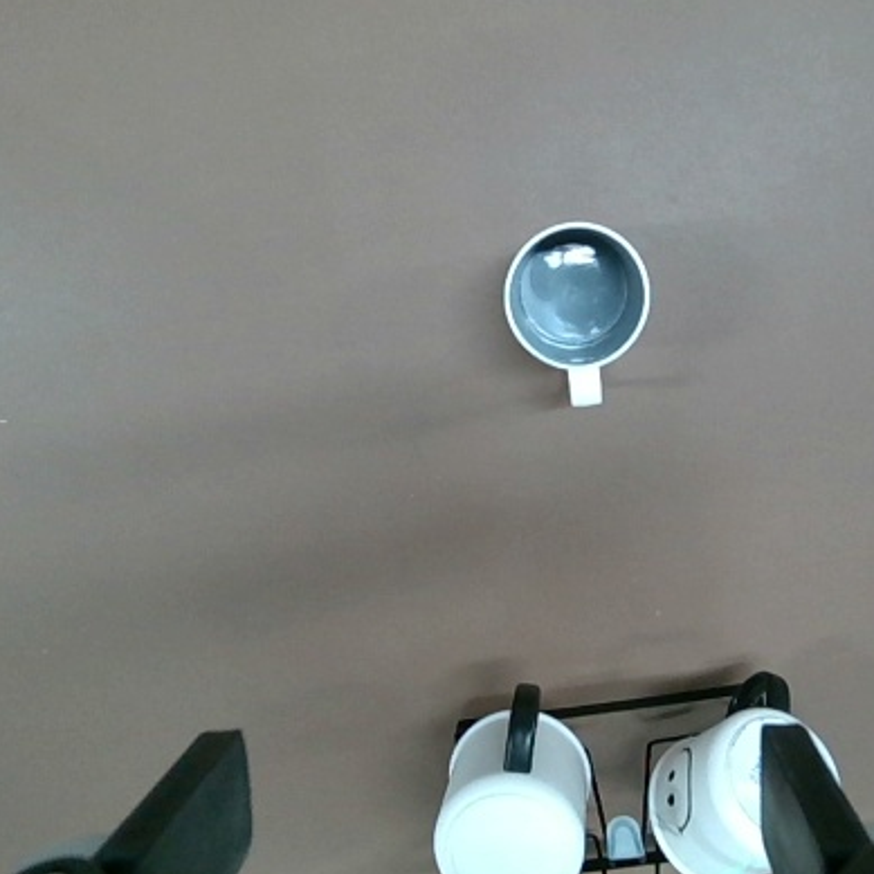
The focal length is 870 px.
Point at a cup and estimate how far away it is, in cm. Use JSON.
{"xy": [508, 836], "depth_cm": 49.4}
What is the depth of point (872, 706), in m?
0.634
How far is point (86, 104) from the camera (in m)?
0.552
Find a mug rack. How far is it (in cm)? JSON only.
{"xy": [715, 693], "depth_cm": 63.2}
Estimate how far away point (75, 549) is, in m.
0.612
